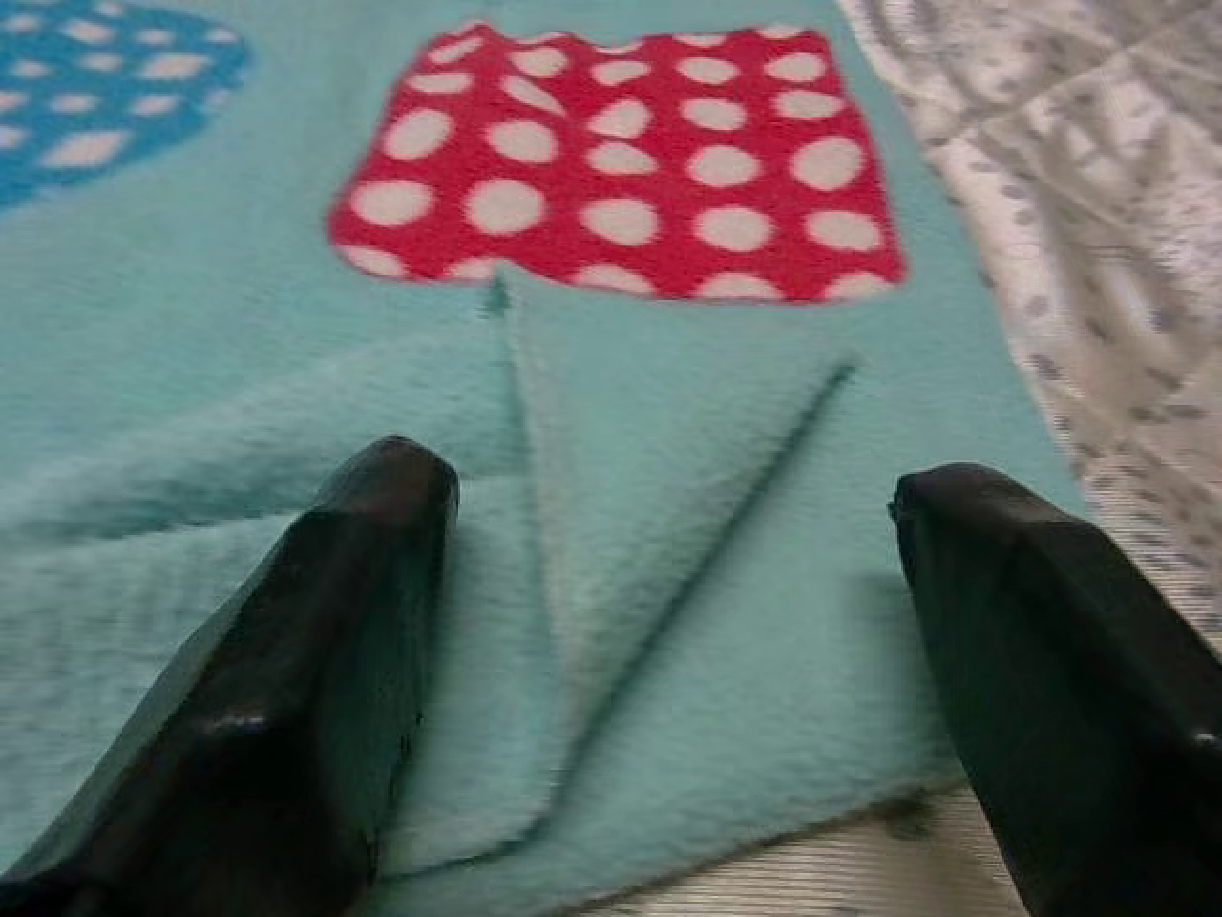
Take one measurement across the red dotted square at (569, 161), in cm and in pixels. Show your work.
Physical size ≈ 13.7 cm
Endpoints: (364, 160), (877, 163)
Apparent size = √((877 − 364)² + (163 − 160)²) = 513 px
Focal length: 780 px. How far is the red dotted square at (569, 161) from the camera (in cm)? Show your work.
Distance = focal length × physical size ÷ apparent size = 780 × 13.7 ÷ 513 = 20.8 cm
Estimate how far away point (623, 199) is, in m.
0.196
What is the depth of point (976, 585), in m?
0.080
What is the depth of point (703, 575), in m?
0.115
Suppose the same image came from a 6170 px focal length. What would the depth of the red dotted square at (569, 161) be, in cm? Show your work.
Distance = focal length × physical size ÷ apparent size = 6170 × 13.7 ÷ 513 = 164.8 cm
